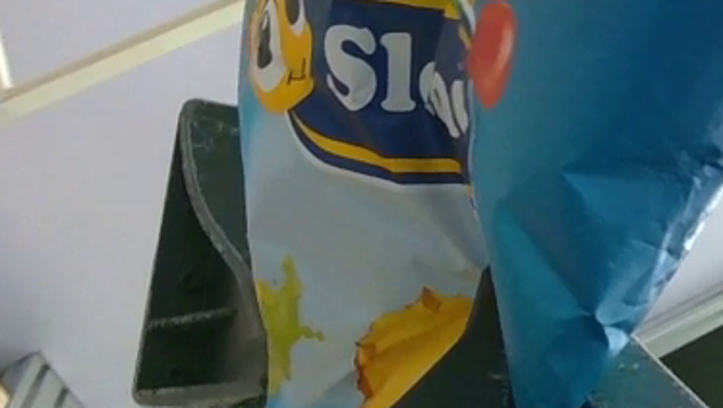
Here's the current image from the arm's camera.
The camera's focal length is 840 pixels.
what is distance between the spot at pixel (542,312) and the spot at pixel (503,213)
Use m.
Roughly 0.011 m.
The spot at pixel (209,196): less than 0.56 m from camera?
Yep.
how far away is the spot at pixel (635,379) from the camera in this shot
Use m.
It's 0.090 m away.
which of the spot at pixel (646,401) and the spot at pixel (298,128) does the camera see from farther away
It would be the spot at pixel (298,128).
